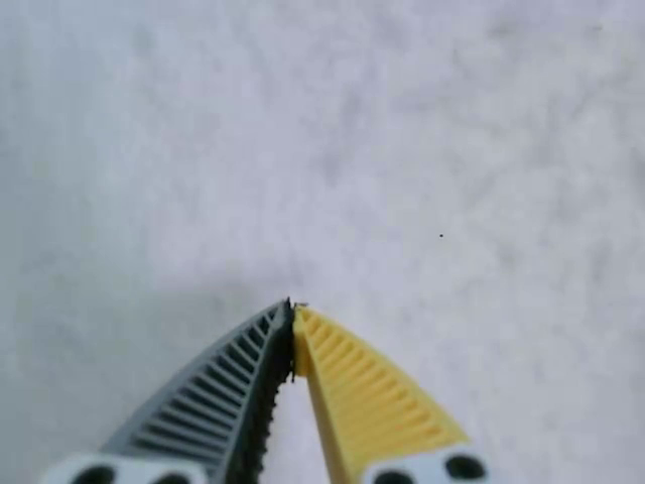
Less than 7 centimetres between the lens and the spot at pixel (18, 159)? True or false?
false
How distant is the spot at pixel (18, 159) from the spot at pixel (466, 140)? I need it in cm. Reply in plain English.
Straight line: 15 centimetres.
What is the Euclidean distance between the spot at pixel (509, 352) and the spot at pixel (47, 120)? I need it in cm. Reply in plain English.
Roughly 17 centimetres in a straight line.
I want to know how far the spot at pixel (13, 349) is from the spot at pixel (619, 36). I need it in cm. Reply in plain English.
Roughly 22 centimetres.
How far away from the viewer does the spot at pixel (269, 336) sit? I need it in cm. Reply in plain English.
It's roughly 11 centimetres from the lens.
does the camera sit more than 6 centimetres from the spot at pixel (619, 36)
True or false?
true
